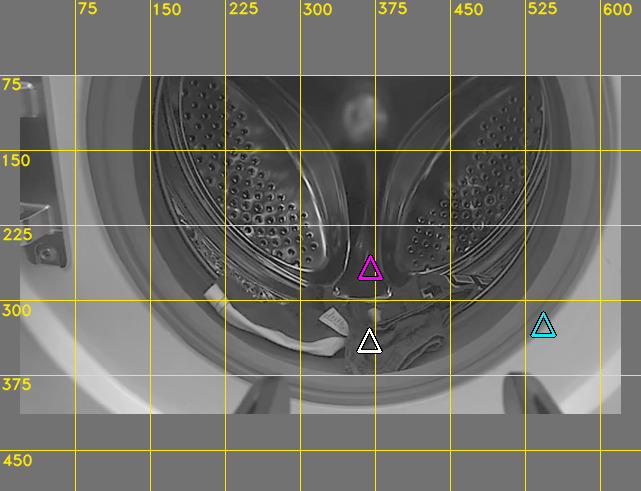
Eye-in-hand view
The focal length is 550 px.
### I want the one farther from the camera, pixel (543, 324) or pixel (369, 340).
Pixel (369, 340).

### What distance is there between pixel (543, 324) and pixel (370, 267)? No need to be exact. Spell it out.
Thirty centimetres.

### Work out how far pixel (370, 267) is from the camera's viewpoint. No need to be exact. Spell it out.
Sixty-four centimetres.

